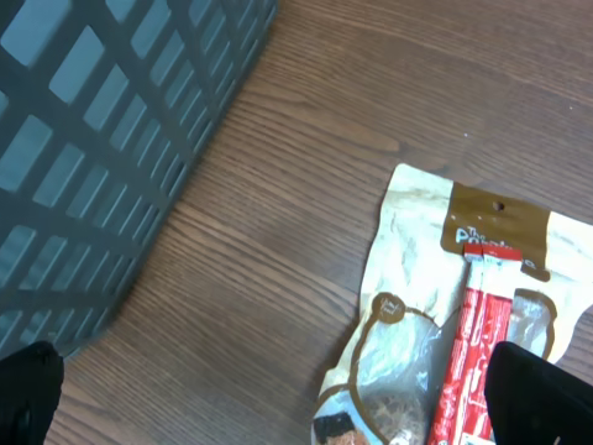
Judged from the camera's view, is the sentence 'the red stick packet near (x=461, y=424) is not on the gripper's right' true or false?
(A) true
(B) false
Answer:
B
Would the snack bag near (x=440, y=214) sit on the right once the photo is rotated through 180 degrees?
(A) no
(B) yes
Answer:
A
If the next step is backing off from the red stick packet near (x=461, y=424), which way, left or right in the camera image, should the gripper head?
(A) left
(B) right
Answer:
A
